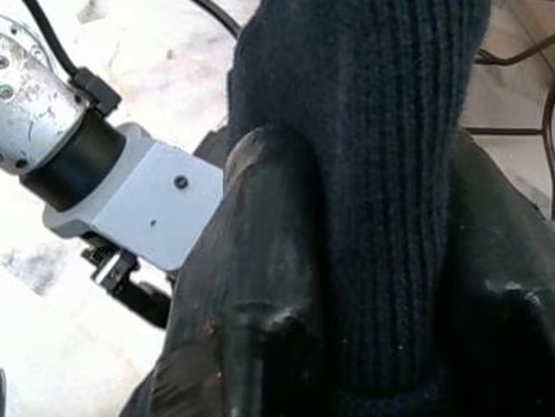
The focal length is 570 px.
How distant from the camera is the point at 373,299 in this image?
0.06 meters

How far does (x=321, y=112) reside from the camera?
67 millimetres

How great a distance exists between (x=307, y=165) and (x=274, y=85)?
0.072 ft

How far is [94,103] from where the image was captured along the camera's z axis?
0.28 meters

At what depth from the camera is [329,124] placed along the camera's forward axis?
0.06 meters

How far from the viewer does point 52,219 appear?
11.38 inches

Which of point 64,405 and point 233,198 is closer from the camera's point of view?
point 233,198

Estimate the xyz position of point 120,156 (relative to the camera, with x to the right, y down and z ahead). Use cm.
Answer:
(-7.6, -2.5, 27.7)

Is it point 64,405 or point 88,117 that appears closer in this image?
point 88,117

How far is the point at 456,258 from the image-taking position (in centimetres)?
6.1

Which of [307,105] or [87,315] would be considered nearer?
[307,105]

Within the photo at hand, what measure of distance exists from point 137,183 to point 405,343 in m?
0.22

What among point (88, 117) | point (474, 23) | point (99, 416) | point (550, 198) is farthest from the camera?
point (550, 198)

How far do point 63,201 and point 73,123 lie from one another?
0.127ft

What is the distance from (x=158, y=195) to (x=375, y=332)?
0.693 ft

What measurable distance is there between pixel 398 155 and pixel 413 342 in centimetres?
2.1

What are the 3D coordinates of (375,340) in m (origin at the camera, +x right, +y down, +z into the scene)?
(0.011, 0.014, 0.062)

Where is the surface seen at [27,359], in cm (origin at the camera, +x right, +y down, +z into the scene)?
(-37.3, 22.4, 88.1)

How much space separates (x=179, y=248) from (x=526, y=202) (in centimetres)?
20.2

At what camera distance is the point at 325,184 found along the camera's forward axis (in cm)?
6.6

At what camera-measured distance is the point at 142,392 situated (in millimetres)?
90

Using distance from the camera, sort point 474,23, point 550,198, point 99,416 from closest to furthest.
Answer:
point 474,23
point 99,416
point 550,198

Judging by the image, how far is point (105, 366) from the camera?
35.16 inches
